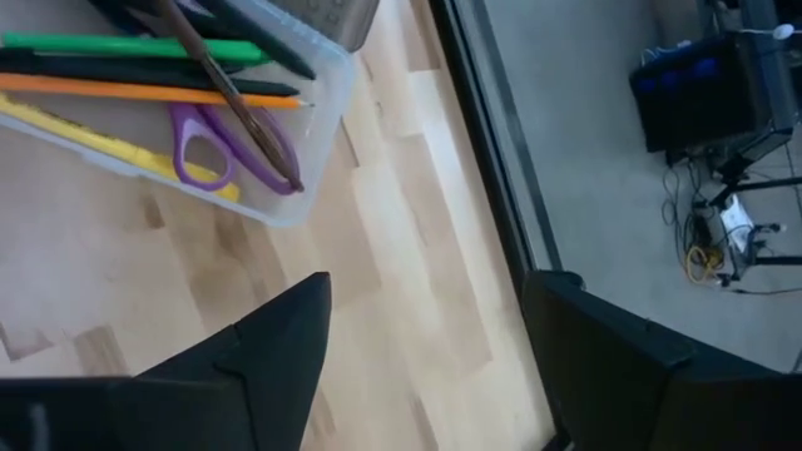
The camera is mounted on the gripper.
If the yellow highlighter at [157, 163] were removed, would the number of items to the left of the gripper, from the camera's view, go down? Answer in JSON. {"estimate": "yes"}
To hold on to the orange pencil at [145, 93] for as long as possible while panning, which way should the camera go, left or right? Answer in JSON. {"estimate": "left"}
If the gripper ignored the item closer to the image's top edge, which of the yellow highlighter at [157, 163] or the orange pencil at [145, 93] would it pick? Answer in JSON. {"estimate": "the yellow highlighter"}
To lose sight of the orange pencil at [145, 93] as quickly as possible by panning, which way should the camera go, left or right? Answer in JSON. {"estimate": "right"}
If a banner gradually covered the image from the bottom up, which of the yellow highlighter at [157, 163] or the green pen at [82, 44] would be hidden first? Answer in JSON. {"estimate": "the yellow highlighter"}
Which side edge, right or left, could the green pen at [82, 44] reach with the shorter sideways trip? Answer in JSON. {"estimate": "left"}
